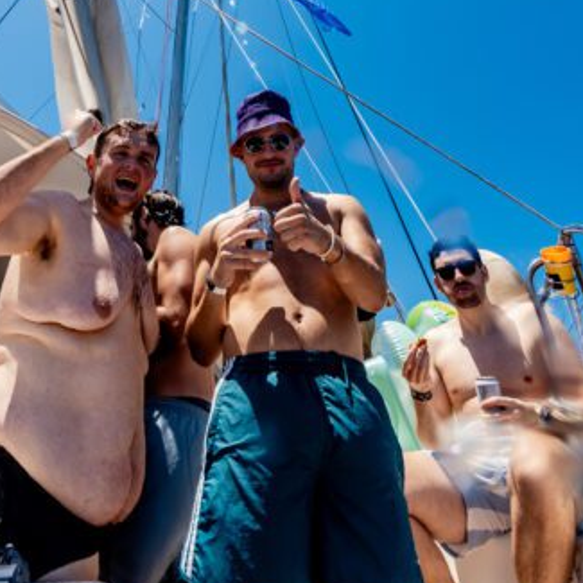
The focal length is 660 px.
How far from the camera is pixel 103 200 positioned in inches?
73.4

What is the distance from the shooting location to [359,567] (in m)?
1.58

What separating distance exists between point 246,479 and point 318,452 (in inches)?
7.1

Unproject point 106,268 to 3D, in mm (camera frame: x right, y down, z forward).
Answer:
(-454, -60, 1593)

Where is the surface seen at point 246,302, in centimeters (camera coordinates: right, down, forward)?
(-13, 2, 185)

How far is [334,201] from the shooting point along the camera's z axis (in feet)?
6.53

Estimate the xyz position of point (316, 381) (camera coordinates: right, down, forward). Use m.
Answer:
(0.06, 0.22, 1.68)

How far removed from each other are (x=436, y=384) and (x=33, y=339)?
1.91 m

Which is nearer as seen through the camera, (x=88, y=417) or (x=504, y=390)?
(x=88, y=417)

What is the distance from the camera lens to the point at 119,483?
1.48m

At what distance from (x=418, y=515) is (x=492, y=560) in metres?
0.30

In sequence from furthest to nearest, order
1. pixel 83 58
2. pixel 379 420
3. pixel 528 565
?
pixel 83 58, pixel 528 565, pixel 379 420

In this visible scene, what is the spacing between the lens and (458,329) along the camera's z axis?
3054mm

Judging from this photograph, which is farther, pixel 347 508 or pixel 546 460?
pixel 546 460

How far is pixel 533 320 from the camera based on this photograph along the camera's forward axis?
295 centimetres

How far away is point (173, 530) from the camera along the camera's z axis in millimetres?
1833

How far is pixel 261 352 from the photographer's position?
1.73 meters

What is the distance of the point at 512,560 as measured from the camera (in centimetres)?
236

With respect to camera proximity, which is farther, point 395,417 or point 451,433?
point 395,417

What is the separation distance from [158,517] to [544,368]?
5.68 ft

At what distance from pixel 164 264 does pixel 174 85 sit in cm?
488

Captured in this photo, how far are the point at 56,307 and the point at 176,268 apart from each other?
0.77 metres

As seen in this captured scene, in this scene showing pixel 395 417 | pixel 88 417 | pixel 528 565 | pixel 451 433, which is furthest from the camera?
pixel 395 417
